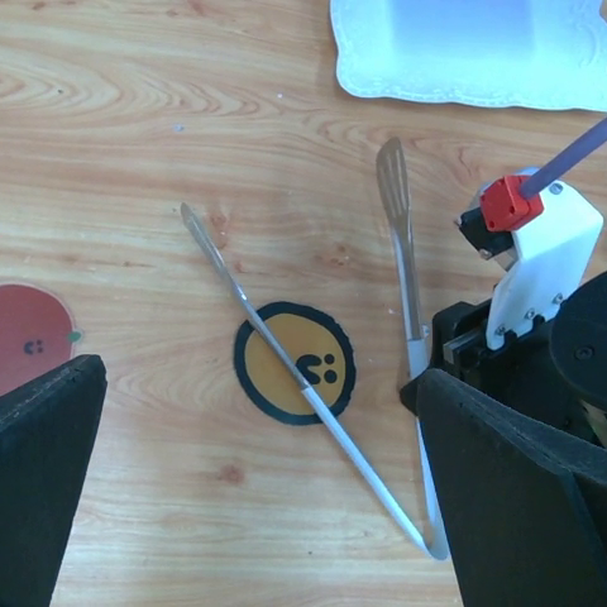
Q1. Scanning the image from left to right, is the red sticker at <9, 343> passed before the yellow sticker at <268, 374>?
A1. yes

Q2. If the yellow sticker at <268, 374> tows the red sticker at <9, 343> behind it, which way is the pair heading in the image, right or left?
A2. right

